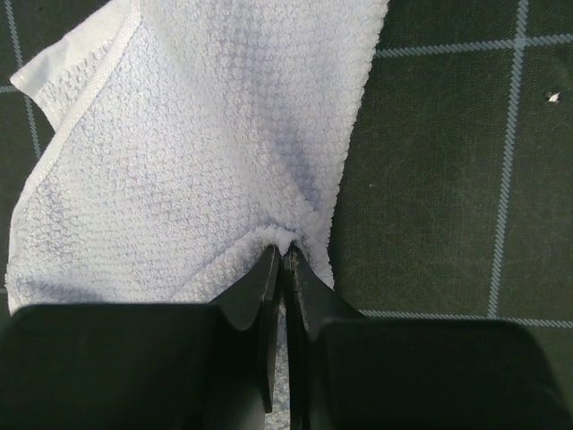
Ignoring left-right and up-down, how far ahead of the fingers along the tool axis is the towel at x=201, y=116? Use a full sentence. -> Along where the gripper points, the separation between its tips and the towel at x=201, y=116 is 2 in.
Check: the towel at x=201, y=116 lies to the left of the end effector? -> Yes
